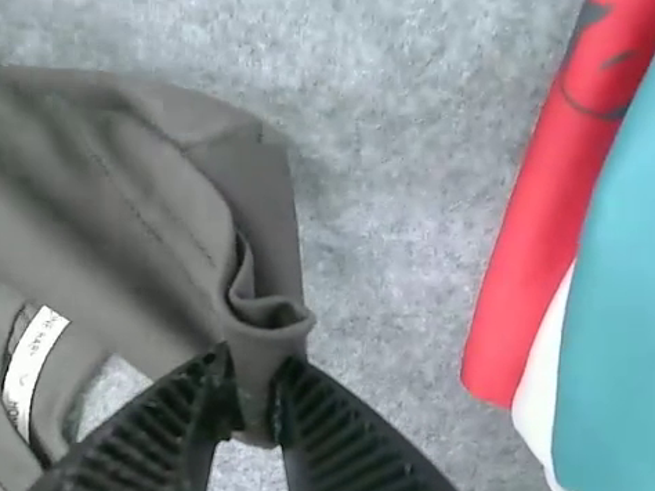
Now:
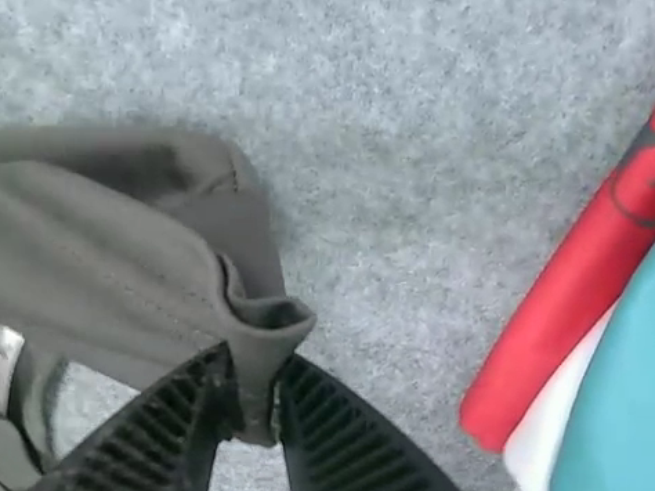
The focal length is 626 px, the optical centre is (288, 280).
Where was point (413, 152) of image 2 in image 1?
[325, 103]
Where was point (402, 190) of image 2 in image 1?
[326, 148]
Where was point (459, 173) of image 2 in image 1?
[384, 113]
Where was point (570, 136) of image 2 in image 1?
[499, 36]
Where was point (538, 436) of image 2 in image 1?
[537, 389]
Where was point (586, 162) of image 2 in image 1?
[528, 61]
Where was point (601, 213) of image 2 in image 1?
[557, 115]
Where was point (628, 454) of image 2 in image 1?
[629, 396]
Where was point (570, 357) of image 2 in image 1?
[560, 290]
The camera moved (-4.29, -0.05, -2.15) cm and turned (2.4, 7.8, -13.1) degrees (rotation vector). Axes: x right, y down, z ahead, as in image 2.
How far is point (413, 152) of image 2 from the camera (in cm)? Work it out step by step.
Same point in image 1: (325, 103)
Lens distortion: small
Without the rotation = (325, 103) rotated by (-2.4, -7.8, 13.1) degrees = (276, 134)
Disparity in x = 276 - 413 = -137 px
Pixels from centre = 276 - 288 = -12 px
Depth = (focal length * move right - pixels from centre * move ahead) / disparity = (626 * (-4.29) - (-12) * (-2.15)) / (-137) = (-2685.54 - 25.8) / (-137) = -2711.34 / (-137) = 19.8 cm
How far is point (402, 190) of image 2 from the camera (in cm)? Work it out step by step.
Same point in image 1: (326, 148)
Lens distortion: small
Without the rotation = (326, 148) rotated by (-2.4, -7.8, 13.1) degrees = (267, 177)
Disparity in x = 267 - 402 = -135 px
Pixels from centre = 267 - 288 = -21 px
Depth = (focal length * move right - pixels from centre * move ahead) / disparity = (626 * (-4.29) - (-21) * (-2.15)) / (-135) = (-2685.54 - 45.15) / (-135) = -2730.69 / (-135) = 20.2 cm
